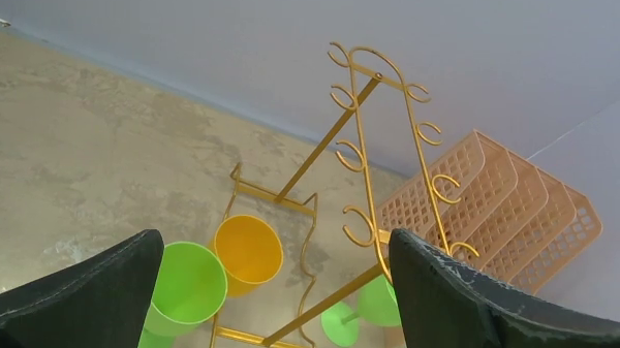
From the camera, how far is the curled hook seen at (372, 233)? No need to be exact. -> 32 cm
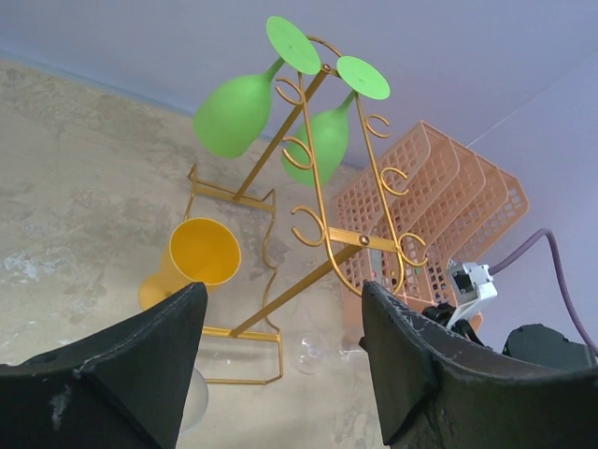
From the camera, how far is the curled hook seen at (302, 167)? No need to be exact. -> 31 cm
